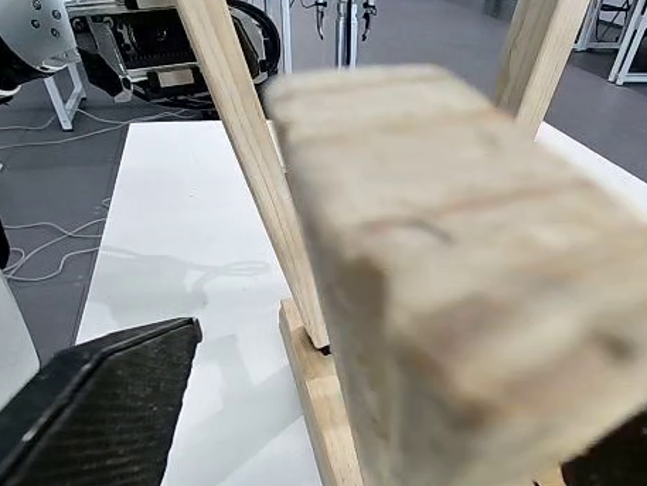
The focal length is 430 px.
The 3D distance between point column 244, row 445 and point column 181, row 388 comes to 7.5 inches.
The distance between the lens and point column 312, row 381 is 10.5 inches.
Between point column 162, row 89 and point column 576, row 483, the distance is 12.5 inches.
The actual distance between point column 312, row 381 and point column 77, row 454 is close to 8.6 inches.
Comparing point column 181, row 388 and point column 162, row 89, the more distant object is point column 162, row 89.
The picture puts point column 77, row 454 at a depth of 2.4 inches.
Of point column 576, row 483 and point column 121, row 251, the one farther from the camera is point column 121, row 251.
